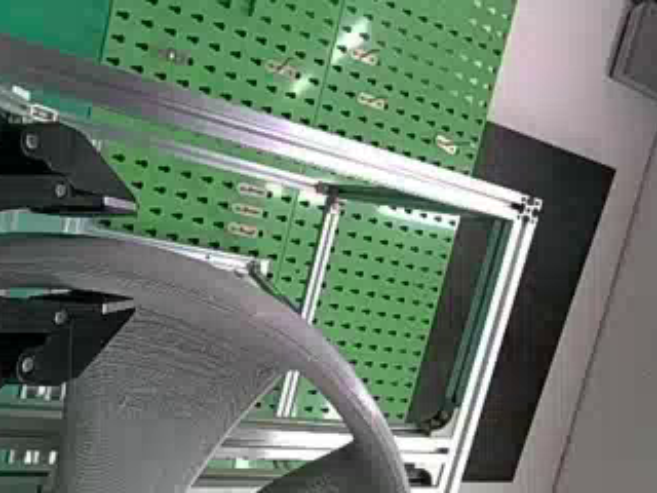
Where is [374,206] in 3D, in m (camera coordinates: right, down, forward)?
(0.123, -0.108, 1.204)

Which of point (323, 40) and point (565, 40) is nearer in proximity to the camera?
point (323, 40)

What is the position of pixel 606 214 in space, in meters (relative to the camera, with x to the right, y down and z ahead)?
(1.017, -0.117, 1.650)

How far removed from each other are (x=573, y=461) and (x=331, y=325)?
4.109 feet

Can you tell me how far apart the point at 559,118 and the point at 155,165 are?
1.305m

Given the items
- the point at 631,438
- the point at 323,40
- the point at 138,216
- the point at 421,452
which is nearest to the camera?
the point at 421,452

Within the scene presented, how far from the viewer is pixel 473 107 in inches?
50.60

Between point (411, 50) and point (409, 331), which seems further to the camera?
point (409, 331)

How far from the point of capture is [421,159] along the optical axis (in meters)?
1.256

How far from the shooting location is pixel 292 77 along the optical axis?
3.578ft

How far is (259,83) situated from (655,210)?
1514 mm

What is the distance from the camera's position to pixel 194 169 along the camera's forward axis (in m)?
1.031

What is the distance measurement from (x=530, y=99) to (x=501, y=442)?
46.96 inches

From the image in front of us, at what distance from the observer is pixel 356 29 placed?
44.57 inches

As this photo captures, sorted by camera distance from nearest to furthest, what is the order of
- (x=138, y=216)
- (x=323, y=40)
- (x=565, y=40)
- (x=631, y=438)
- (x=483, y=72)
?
(x=138, y=216) < (x=323, y=40) < (x=483, y=72) < (x=565, y=40) < (x=631, y=438)

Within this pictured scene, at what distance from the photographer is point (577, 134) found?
1.552 meters

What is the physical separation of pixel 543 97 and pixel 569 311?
2.515ft

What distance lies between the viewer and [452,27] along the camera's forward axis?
1230 mm

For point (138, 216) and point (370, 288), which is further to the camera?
point (370, 288)

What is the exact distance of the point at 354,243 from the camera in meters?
1.196

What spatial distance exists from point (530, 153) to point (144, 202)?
1191 mm

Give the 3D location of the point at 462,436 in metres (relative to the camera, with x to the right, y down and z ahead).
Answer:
(0.107, 0.152, 0.355)

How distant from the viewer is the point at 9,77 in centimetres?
20.8
